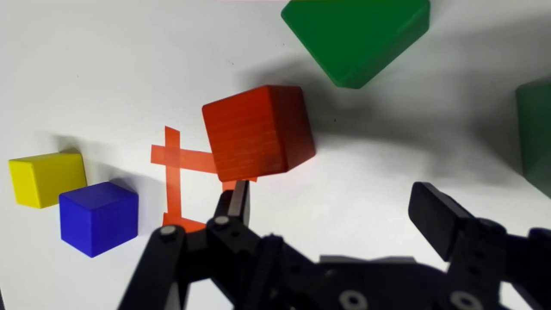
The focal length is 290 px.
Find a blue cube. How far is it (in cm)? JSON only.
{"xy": [98, 207], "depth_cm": 26.7}
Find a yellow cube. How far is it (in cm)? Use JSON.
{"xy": [48, 175], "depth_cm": 30.7}
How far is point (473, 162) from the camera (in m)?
0.164
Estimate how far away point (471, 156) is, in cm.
16.4
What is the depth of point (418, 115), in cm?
17.3
